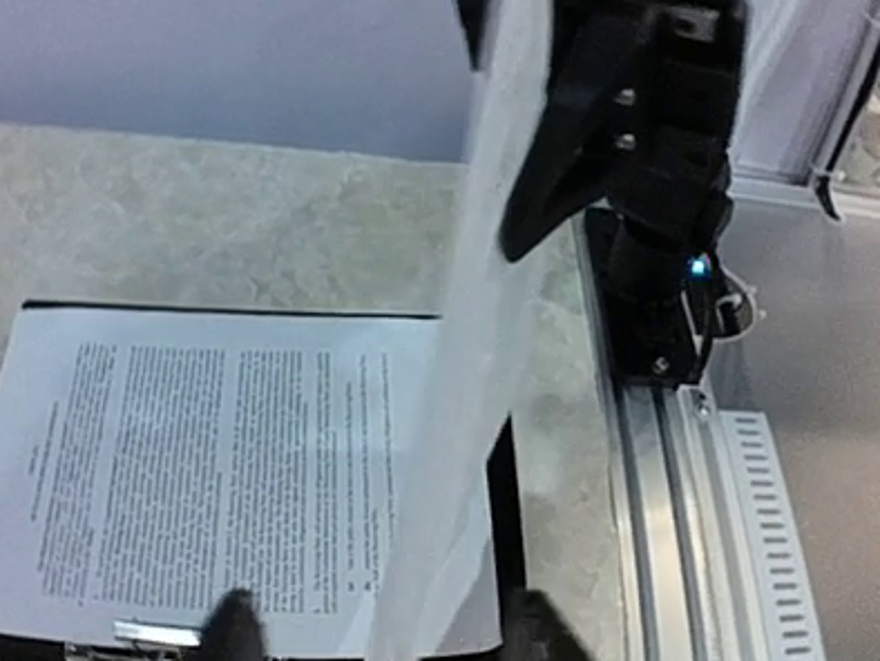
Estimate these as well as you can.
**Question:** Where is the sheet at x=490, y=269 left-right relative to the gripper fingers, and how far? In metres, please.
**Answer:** The left-right offset of the sheet at x=490, y=269 with respect to the end effector is 0.030 m to the right.

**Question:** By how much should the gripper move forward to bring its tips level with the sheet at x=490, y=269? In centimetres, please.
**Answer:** Moving straight along its axis, the tool tip reaches the level of the sheet at x=490, y=269 after 13.2 cm.

